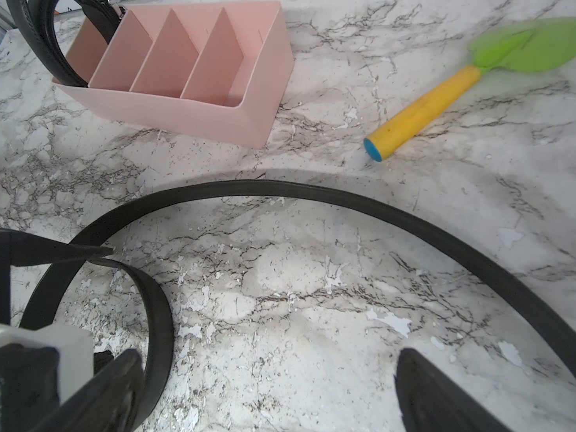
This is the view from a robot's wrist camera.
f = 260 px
the surface at (x=266, y=406) or the surface at (x=568, y=348) nearer camera: the surface at (x=568, y=348)
direct distance the surface at (x=568, y=348)–the surface at (x=215, y=196): 29 centimeters
farther item, the surface at (x=130, y=120) vs the surface at (x=262, y=297): the surface at (x=130, y=120)
distance from the surface at (x=266, y=406) to the surface at (x=61, y=403): 16 centimeters
